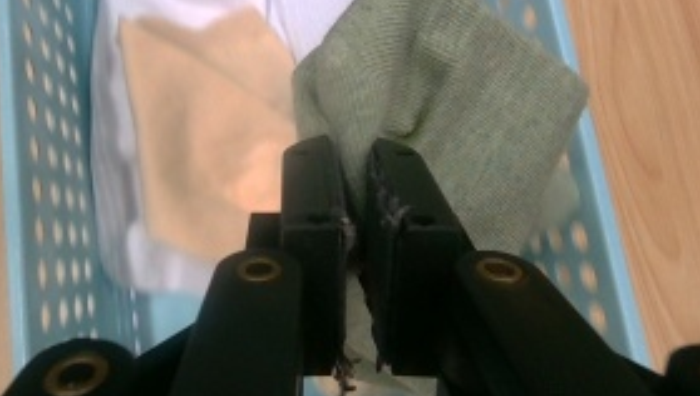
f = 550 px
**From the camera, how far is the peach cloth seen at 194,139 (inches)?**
Close to 9.4 in.

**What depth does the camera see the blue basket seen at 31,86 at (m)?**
I'd estimate 0.188 m.

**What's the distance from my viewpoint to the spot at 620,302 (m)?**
Roughly 0.205 m from the viewpoint.

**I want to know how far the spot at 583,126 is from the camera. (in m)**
Close to 0.213 m.

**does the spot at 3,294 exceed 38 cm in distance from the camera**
no

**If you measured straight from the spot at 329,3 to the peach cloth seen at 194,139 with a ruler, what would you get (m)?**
I get 0.102 m.

